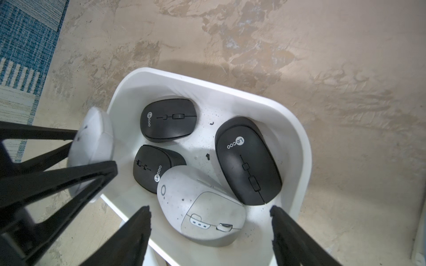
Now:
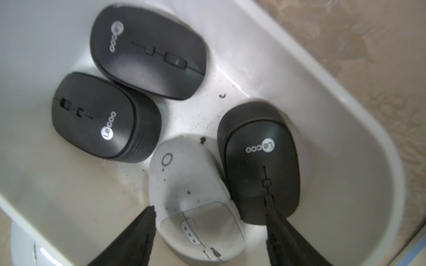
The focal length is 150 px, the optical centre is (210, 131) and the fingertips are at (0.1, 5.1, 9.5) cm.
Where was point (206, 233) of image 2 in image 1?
[208, 216]
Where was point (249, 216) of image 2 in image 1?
[245, 197]
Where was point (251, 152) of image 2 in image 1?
[230, 147]
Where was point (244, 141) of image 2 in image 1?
[225, 143]
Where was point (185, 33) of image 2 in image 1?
[180, 100]
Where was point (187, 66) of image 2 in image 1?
[185, 116]
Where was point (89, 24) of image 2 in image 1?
[139, 119]
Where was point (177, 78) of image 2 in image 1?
[182, 124]
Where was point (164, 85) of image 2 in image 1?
[177, 131]
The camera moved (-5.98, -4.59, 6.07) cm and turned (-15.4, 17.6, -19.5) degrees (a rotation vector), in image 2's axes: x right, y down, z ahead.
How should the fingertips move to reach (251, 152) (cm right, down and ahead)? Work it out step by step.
Match in image 1: (230, 147)
Lens distortion: small
Corrected for the turn = (230, 147) rotated by (15.4, -17.6, 19.5) degrees = (185, 105)
Disparity in x = 185 - 251 = -66 px
Pixels from centre = 185 - 210 = -25 px
Depth = (focal length * move right - pixels from centre * move ahead) / disparity = (150 * (-5.98) - (-25) * 6.07) / (-66) = (-897 - (-151.75)) / (-66) = -745.25 / (-66) = 11.3 cm
Right of the camera = (x - centre x) * depth / focal length = (251 - 210) * 11.3 / 150 = 3.1 cm
Down from the camera = (y - centre y) * depth / focal length = (152 - 131) * 11.3 / 150 = 1.6 cm
From the fingertips = (right, down, depth) - fingertips = (3.1, 1.6, 11.3) - (0.1, 5.1, 9.5) = (3.0, -3.5, 1.8) cm
Between the fingers? no
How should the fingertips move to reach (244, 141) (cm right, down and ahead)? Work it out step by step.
Match in image 1: (225, 143)
Lens distortion: small
Corrected for the turn = (225, 143) rotated by (15.4, -17.6, 19.5) degrees = (181, 99)
Disparity in x = 181 - 244 = -63 px
Pixels from centre = 181 - 210 = -29 px
Depth = (focal length * move right - pixels from centre * move ahead) / disparity = (150 * (-5.98) - (-29) * 6.07) / (-63) = (-897 - (-176.03)) / (-63) = -720.97 / (-63) = 11.4 cm
Right of the camera = (x - centre x) * depth / focal length = (244 - 210) * 11.4 / 150 = 2.6 cm
Down from the camera = (y - centre y) * depth / focal length = (141 - 131) * 11.4 / 150 = 0.8 cm
From the fingertips = (right, down, depth) - fingertips = (2.6, 0.8, 11.4) - (0.1, 5.1, 9.5) = (2.5, -4.3, 1.9) cm
Between the fingers? no
